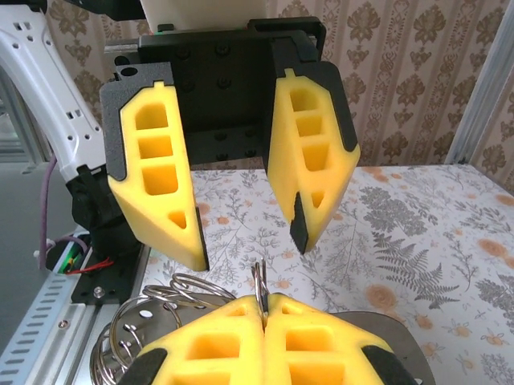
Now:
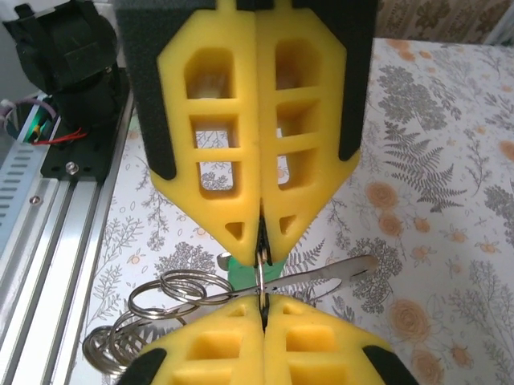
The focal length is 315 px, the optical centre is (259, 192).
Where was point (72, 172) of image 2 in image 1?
[99, 296]
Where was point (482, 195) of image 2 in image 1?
[474, 289]
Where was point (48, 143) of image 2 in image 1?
[80, 272]
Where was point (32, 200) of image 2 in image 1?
[61, 325]
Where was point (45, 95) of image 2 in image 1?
[80, 233]
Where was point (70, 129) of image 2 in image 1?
[99, 259]
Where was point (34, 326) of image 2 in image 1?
out of view
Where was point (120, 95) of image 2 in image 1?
hidden
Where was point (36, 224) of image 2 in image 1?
[61, 347]
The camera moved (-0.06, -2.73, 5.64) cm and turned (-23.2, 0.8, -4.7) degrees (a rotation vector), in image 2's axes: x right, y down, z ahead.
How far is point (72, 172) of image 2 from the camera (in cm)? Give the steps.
Same point in image 1: (99, 296)
Lens distortion: small
With the camera's turn undone = (99, 296) rotated by (23.2, -0.8, 4.7) degrees = (97, 152)
Shift in x = 97 - 72 = 25 px
Pixels from centre = 97 - 259 = -162 px
Depth = (focal length * move right - pixels from centre * move ahead) / shift = (315 * (-0.06) - (-162) * 5.64) / 25 = (-18.9 - (-913.68)) / 25 = 894.78 / 25 = 35.8 cm
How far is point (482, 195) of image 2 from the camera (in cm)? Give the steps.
Same point in image 1: (474, 289)
Lens distortion: small
With the camera's turn undone = (474, 289) rotated by (23.2, -0.8, 4.7) degrees = (454, 174)
Shift in x = 454 - 482 = -28 px
Pixels from centre = 454 - 259 = 195 px
Depth = (focal length * move right - pixels from centre * move ahead) / shift = (315 * (-0.06) - 195 * 5.64) / (-28) = (-18.9 - 1099.8) / (-28) = -1118.7 / (-28) = 40.0 cm
